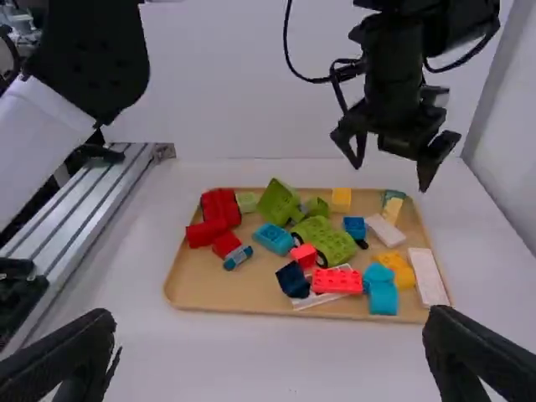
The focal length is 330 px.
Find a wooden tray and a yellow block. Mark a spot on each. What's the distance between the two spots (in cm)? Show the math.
Wooden tray: pixel (198, 284), depth ≈ 46.2 cm
Yellow block: pixel (391, 260), depth ≈ 45.6 cm
Offset across the image ≈ 27.2 cm
Depth offset = 46.2 - 45.6 = 0.6 cm
Straight-line distance = √(offset across the image² + depth offset²) = √(27.2² + 0.6²) = 27.2 cm
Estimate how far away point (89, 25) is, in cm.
19.5
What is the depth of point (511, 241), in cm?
50.2
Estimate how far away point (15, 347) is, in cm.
37.2
